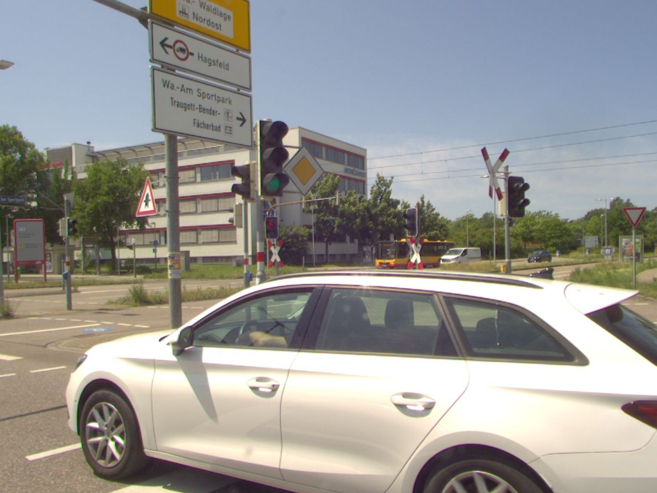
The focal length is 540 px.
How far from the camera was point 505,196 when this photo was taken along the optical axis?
1369 centimetres

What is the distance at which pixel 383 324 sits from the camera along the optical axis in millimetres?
3077

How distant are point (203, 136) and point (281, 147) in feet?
7.91

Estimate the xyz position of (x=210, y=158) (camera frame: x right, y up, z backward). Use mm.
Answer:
(-12580, 8992, -57913)

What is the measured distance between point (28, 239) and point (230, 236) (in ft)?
82.6

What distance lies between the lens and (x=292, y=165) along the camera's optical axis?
8.78m

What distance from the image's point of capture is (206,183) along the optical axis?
191 ft

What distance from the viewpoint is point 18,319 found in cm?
1513

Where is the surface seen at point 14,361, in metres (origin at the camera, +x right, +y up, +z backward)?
(-5.04, -1.78, -8.67)

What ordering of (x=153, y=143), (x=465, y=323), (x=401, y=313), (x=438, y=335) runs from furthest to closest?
1. (x=153, y=143)
2. (x=438, y=335)
3. (x=401, y=313)
4. (x=465, y=323)

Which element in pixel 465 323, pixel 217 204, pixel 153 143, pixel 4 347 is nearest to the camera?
pixel 465 323

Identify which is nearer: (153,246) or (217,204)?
(217,204)

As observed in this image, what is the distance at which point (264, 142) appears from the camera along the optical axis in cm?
826

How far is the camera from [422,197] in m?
73.4

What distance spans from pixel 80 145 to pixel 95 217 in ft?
89.1

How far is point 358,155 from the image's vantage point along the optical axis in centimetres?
7289

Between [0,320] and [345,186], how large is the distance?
186ft

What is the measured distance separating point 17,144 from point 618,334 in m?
68.1

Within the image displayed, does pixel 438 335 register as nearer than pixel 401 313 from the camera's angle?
No

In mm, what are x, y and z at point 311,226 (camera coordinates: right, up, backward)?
(-1847, 2184, -60123)

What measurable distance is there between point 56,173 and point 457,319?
230ft

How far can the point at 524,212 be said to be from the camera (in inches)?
531

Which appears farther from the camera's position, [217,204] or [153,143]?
[153,143]
